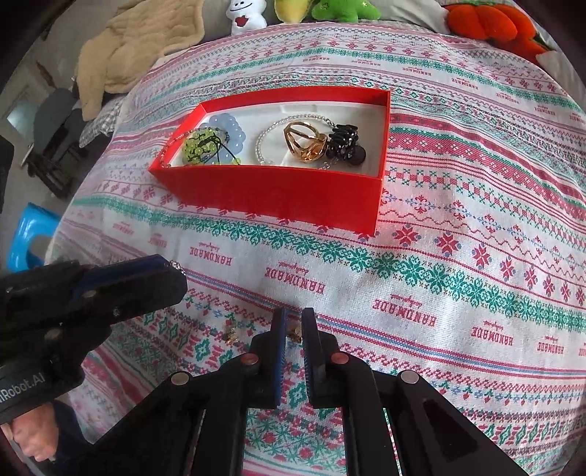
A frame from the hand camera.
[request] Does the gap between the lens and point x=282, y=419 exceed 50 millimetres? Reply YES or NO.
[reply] YES
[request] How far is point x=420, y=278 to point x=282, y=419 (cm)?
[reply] 11.4 centimetres
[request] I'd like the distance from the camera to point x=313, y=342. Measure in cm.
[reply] 8.8 centimetres
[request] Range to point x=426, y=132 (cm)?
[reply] 15.3 centimetres
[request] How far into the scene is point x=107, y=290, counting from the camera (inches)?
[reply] 2.6 inches
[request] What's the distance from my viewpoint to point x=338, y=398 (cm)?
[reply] 6.5 centimetres
